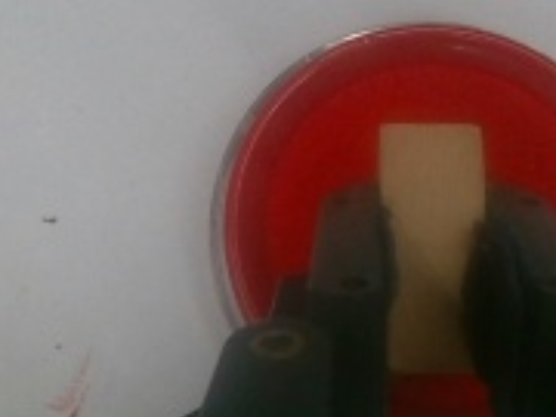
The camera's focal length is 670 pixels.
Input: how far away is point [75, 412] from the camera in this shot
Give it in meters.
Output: 0.123m
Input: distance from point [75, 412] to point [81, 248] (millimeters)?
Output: 30mm
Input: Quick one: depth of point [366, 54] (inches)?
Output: 4.8in
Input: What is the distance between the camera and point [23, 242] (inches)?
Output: 5.2in
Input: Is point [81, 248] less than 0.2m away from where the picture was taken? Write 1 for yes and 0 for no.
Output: 1
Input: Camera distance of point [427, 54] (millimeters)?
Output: 123mm
